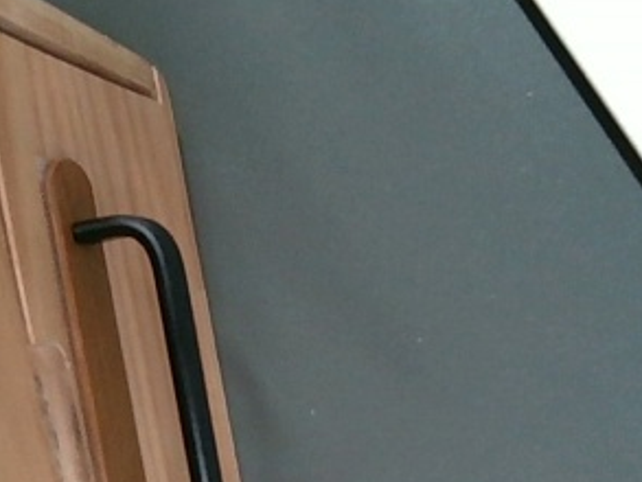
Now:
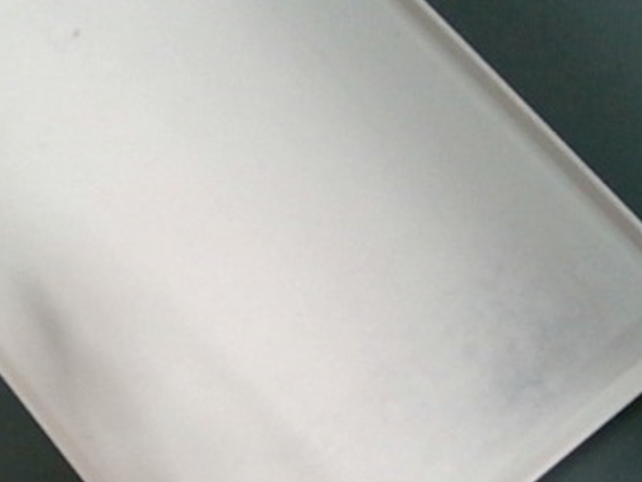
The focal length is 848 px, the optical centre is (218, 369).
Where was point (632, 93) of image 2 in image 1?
out of view
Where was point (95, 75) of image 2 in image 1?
out of view
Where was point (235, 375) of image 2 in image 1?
out of view
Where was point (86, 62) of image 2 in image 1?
out of view
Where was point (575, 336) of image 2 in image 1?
out of view
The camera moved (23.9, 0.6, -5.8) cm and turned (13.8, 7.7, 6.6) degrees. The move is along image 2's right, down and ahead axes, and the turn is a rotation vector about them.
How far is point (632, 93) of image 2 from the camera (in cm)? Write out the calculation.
In image 1: out of view, so can't triangulate
Depth ≈ 37.1 cm
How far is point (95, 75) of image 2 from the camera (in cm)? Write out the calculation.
In image 1: out of view, so can't triangulate
Depth ≈ 41.2 cm
